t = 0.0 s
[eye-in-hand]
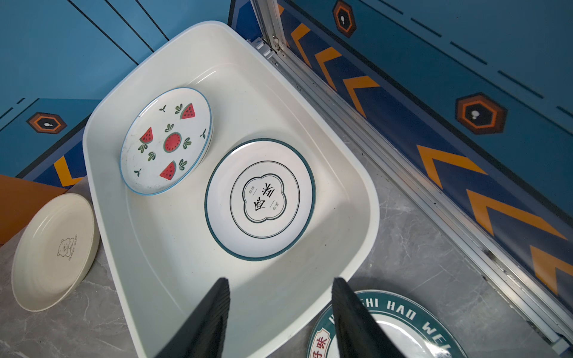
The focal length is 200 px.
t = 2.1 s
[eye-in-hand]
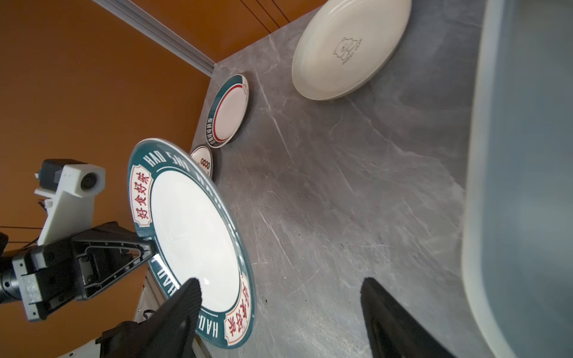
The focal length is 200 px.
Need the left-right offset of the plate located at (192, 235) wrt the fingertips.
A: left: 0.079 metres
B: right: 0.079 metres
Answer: A
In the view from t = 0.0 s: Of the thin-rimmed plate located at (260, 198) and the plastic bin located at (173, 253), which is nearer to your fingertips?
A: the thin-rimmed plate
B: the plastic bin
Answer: A
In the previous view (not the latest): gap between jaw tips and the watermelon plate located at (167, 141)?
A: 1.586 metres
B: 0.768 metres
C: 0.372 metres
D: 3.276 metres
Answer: C
